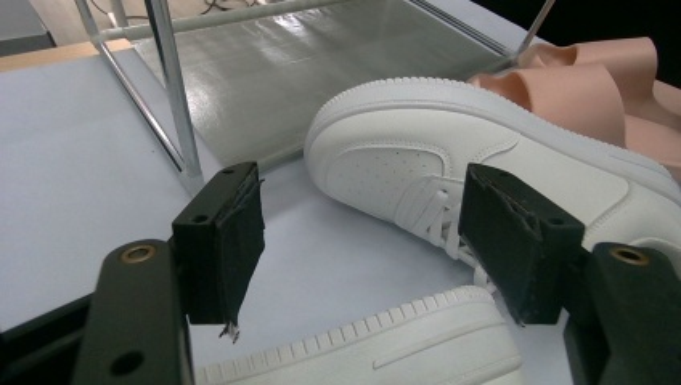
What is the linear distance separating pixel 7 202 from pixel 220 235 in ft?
0.870

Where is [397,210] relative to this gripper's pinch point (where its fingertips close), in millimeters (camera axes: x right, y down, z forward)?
(34, 17, 133)

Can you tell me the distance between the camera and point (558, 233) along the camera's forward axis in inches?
2.87

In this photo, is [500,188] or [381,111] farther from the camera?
[381,111]

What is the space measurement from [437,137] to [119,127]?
26.7 centimetres

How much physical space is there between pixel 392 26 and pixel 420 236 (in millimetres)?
377

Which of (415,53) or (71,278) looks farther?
(415,53)

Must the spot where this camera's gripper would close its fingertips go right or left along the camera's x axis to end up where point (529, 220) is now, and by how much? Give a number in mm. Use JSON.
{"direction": "right", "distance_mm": 38}

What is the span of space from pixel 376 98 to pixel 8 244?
10.01 inches

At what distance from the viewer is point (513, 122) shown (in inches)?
8.70

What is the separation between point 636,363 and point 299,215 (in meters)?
0.236

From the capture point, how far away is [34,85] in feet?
1.039

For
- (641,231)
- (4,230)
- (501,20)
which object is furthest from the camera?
(501,20)

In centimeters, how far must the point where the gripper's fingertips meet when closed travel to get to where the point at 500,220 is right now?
4.2

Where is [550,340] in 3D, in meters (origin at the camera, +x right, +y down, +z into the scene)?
(0.145, 0.103, 0.239)

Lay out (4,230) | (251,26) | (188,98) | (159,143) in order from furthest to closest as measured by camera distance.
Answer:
(251,26)
(188,98)
(159,143)
(4,230)

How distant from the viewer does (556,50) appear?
436 millimetres

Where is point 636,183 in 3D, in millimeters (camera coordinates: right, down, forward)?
(193, -6, 226)

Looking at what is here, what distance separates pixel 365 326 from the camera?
141mm

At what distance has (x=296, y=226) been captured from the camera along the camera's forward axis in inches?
10.47

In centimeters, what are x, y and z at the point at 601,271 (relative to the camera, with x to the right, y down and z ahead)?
(4.9, 1.5, 6.5)

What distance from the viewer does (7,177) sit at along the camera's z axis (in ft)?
0.830

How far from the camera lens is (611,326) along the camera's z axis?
0.187 ft

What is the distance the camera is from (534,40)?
56.3 centimetres

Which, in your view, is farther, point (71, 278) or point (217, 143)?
point (217, 143)

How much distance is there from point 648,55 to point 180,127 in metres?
0.490

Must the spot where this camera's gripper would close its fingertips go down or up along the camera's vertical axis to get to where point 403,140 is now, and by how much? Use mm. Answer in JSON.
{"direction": "up", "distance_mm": 28}
